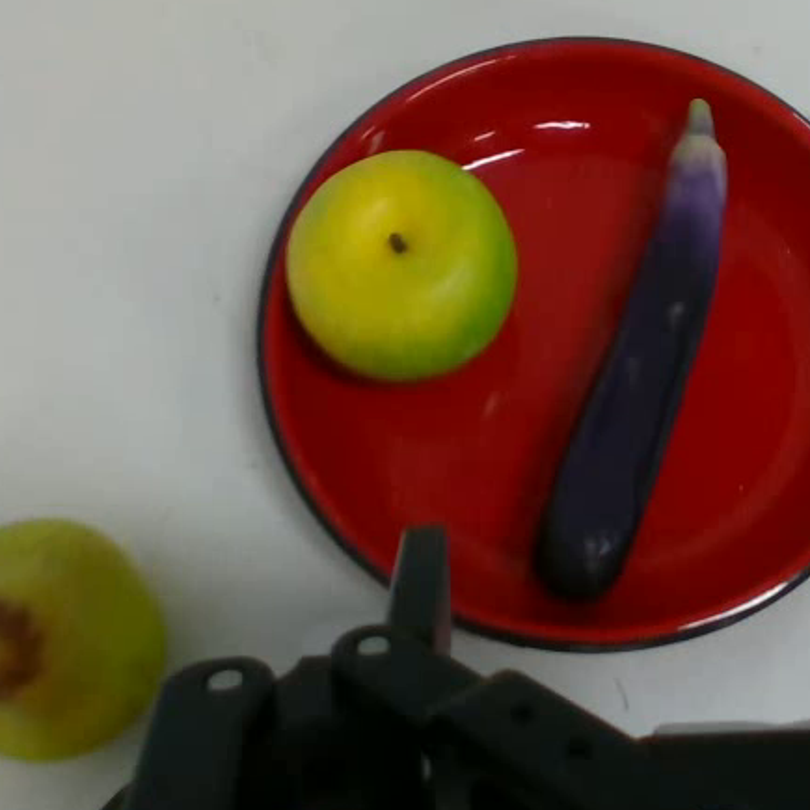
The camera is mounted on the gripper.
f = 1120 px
Looking at this photo, what's the depth of the pear?
I'd say 326mm.
Is the purple eggplant's width bigger than 14mm?
Yes
camera to the red plate distance pls
Close to 442mm.
Does the green apple have a width larger than 200mm?
No
Please estimate the real-world length of the purple eggplant, taking its longest visible dimension.
Approximately 181mm.
